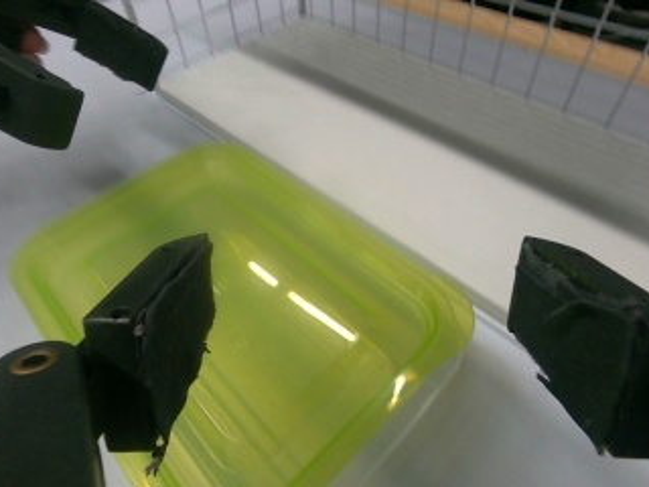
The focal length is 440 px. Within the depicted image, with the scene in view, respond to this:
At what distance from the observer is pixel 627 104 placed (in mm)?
281

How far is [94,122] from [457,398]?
0.303 meters

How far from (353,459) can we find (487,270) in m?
0.099

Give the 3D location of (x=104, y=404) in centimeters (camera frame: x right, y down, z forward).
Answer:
(-3.5, 2.6, 7.0)

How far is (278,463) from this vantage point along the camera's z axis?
16.4 cm

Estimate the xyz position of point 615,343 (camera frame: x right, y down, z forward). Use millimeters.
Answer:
(46, 16, 71)

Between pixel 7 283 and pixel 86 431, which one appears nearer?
pixel 86 431

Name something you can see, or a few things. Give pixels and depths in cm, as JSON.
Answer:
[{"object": "container", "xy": [234, 305], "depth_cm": 21.0}]

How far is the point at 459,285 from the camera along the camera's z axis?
199 millimetres

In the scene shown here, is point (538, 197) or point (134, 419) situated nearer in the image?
point (134, 419)

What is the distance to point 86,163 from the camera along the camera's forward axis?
0.287m

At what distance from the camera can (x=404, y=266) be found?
0.215 meters

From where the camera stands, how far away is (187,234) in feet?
0.793

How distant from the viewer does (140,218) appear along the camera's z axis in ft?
0.824

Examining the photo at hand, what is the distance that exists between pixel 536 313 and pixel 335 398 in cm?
11.0

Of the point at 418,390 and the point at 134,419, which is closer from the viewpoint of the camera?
the point at 134,419

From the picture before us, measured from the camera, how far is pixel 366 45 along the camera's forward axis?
1.138 ft

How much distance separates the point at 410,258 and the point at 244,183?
0.113 m
